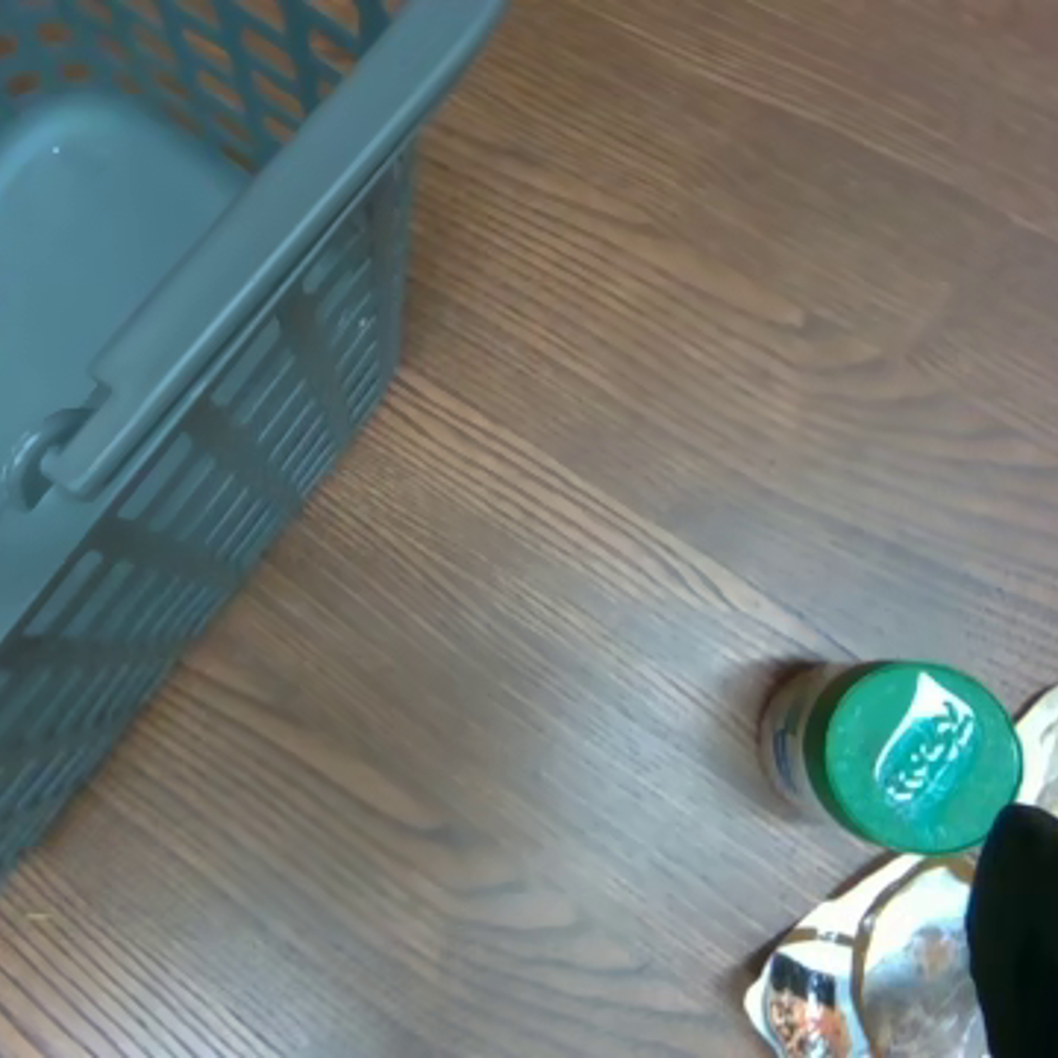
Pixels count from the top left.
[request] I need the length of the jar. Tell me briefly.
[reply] Physically, the jar is about 3.6 in in length.
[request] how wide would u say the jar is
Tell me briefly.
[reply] To fit around the jar, the fingers should spread 2.5 in.
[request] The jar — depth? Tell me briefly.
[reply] Measured from the camera, the jar is 12.6 in away.
